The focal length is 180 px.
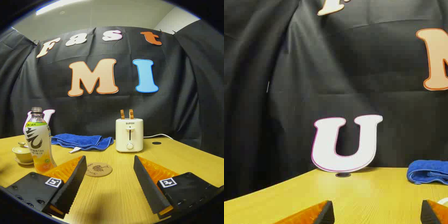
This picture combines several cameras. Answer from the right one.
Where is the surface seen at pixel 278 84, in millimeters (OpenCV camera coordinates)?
(-311, -162, 873)

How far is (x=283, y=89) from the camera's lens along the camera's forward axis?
2.830 feet

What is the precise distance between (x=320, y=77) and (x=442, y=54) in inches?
22.97

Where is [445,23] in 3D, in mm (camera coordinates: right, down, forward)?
(472, -502, 600)

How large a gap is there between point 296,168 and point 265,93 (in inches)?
17.60

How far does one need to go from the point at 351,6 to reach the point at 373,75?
54.6cm

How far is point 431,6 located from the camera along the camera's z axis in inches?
25.13

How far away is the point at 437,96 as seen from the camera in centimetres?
62.0

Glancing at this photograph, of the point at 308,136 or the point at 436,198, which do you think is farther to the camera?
the point at 308,136

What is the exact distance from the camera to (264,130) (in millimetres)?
835

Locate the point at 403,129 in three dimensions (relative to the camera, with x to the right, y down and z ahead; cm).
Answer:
(28.2, 8.2, 68.6)

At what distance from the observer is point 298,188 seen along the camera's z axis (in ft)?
1.522

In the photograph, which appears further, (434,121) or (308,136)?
(308,136)

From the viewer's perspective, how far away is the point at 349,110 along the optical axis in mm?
795

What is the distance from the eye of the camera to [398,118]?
0.700 meters

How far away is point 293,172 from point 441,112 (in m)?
0.751

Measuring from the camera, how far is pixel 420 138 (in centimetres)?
64.8

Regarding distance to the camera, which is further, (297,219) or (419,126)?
(419,126)

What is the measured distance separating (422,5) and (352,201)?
1.009 metres

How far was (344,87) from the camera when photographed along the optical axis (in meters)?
0.816

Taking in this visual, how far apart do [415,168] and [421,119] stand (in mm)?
258

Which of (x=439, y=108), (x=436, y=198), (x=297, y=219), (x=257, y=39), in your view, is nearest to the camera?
(x=297, y=219)

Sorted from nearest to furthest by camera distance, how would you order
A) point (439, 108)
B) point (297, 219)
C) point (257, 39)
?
point (297, 219) → point (439, 108) → point (257, 39)
